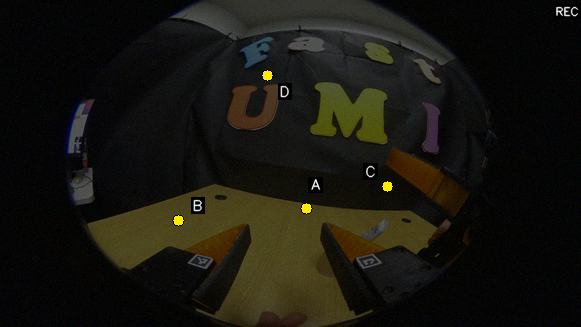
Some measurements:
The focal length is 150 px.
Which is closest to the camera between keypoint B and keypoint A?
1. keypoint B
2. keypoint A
1. keypoint B
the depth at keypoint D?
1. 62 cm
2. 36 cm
1. 62 cm
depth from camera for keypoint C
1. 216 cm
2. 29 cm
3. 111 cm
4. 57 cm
4. 57 cm
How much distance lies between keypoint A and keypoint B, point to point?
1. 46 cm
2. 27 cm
1. 46 cm
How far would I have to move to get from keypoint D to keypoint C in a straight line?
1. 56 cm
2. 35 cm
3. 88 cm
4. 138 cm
3. 88 cm
